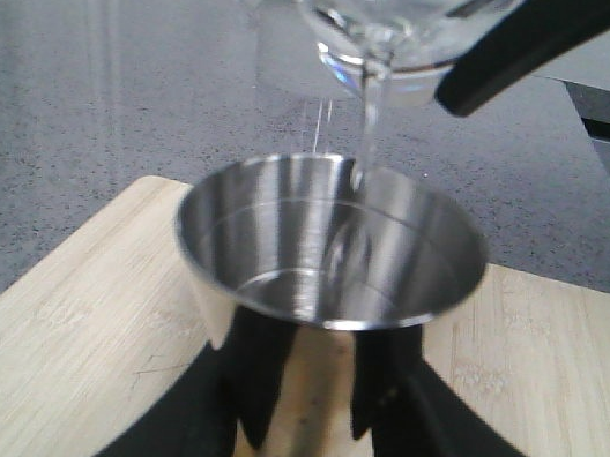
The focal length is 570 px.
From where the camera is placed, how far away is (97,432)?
177 millimetres

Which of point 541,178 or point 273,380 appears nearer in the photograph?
point 273,380

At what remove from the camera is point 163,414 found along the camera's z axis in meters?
0.082

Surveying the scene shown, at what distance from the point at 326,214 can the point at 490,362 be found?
14.9cm

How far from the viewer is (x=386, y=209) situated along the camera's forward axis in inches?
4.27

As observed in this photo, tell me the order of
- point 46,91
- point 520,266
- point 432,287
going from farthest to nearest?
point 46,91, point 520,266, point 432,287

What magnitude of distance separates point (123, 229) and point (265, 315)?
8.12 inches

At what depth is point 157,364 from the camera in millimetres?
202

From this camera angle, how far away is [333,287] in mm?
117

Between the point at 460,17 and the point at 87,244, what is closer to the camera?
the point at 460,17

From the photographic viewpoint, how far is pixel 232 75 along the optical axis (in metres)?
0.514

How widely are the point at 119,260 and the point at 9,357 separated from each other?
61mm

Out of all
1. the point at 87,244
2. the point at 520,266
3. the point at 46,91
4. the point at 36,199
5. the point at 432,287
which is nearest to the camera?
the point at 432,287

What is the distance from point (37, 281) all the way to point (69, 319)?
0.026 metres

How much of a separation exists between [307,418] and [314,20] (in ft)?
0.219

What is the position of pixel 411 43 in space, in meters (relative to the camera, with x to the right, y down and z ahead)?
(0.019, -0.032, 0.098)

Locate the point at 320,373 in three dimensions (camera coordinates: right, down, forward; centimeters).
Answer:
(0.2, 1.9, 7.7)

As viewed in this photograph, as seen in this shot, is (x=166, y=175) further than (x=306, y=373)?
Yes

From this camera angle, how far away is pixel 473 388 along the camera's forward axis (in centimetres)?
21.9

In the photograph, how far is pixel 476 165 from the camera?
43.4cm

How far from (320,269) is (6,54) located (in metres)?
0.451

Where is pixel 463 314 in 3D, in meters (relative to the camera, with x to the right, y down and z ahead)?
(0.071, 0.038, 0.255)

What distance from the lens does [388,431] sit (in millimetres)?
105
